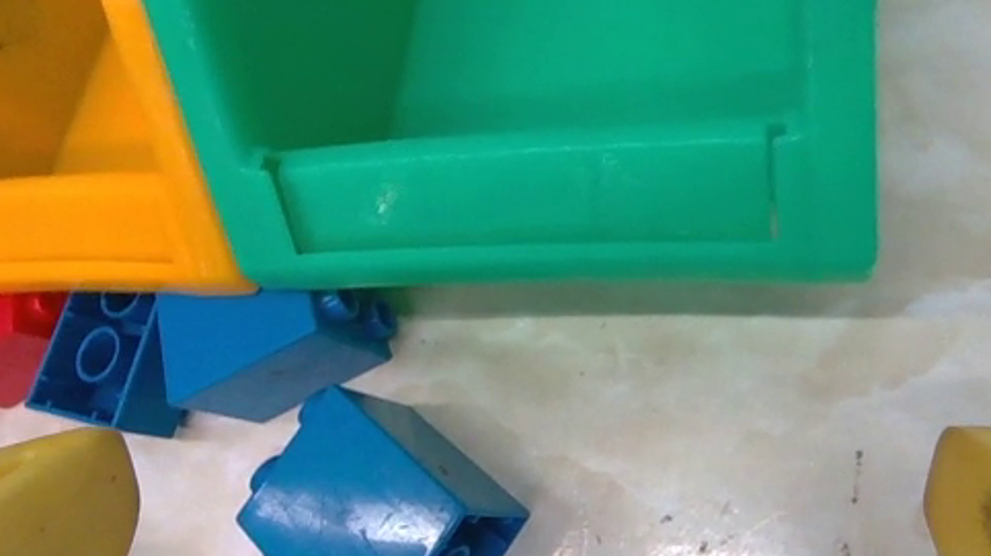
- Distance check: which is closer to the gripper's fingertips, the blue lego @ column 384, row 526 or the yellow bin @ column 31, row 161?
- The blue lego.
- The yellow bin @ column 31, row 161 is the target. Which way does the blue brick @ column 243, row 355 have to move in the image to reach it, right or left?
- Left.
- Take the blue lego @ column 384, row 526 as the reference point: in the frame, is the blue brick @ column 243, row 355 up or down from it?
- Up.
